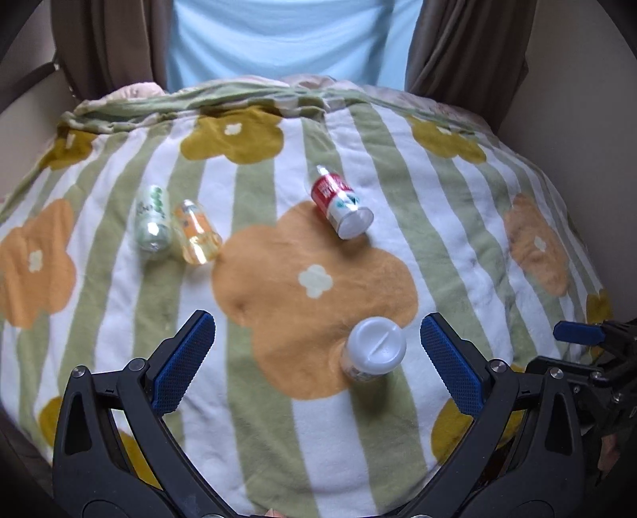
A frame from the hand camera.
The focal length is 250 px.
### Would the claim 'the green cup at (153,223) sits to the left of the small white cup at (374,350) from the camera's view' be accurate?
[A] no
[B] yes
[B] yes

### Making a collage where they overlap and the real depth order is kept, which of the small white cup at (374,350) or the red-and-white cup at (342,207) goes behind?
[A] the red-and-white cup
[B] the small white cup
[A] the red-and-white cup

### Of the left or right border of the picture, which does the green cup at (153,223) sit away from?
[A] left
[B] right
[B] right

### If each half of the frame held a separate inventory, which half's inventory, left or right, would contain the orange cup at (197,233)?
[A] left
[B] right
[A] left

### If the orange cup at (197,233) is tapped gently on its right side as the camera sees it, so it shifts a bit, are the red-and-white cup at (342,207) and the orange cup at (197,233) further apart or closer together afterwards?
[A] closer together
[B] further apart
[B] further apart

